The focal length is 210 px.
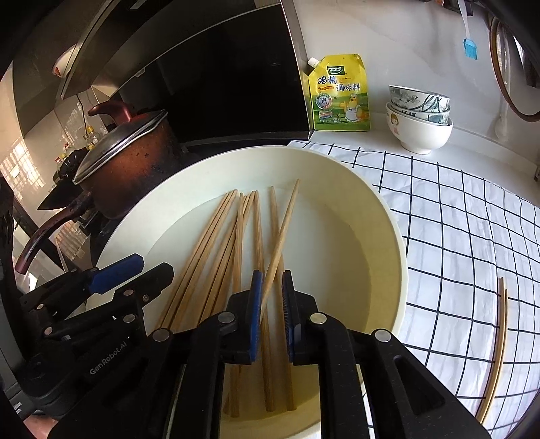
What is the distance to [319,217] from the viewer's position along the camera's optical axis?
0.214 m

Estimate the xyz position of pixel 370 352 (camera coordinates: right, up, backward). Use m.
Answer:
(0.037, -0.046, -0.061)

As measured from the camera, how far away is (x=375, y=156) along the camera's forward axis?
0.288m

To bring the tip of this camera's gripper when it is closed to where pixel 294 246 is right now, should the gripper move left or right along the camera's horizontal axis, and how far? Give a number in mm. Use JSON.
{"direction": "right", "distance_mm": 21}

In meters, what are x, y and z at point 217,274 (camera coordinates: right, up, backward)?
(-0.051, -0.042, -0.192)

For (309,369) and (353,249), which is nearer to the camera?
(309,369)

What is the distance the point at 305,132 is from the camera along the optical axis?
397 mm

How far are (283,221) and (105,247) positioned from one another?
0.209m

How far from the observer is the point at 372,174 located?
0.896 ft

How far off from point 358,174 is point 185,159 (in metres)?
0.269

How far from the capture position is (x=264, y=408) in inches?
4.27

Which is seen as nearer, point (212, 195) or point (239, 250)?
point (239, 250)

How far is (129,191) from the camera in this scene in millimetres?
228

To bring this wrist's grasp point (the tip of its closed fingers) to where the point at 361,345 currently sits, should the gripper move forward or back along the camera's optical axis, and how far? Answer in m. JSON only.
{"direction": "back", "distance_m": 0.063}

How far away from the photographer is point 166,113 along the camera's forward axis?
24.7 centimetres

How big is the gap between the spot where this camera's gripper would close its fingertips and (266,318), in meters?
0.042

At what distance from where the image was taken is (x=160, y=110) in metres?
0.248

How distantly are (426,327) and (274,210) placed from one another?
7.88 inches

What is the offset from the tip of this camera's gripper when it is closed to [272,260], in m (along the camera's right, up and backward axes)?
(0.000, 0.010, -0.056)

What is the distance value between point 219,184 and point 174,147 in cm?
10.6

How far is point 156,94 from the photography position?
43.7cm

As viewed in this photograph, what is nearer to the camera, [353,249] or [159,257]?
[353,249]

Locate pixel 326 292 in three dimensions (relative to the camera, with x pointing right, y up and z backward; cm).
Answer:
(4.6, -5.1, -16.1)

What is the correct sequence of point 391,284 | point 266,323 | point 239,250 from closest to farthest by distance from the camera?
point 391,284, point 266,323, point 239,250

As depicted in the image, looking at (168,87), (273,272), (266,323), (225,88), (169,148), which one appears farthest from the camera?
(168,87)

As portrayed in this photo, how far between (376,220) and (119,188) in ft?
0.972

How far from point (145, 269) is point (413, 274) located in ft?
1.006
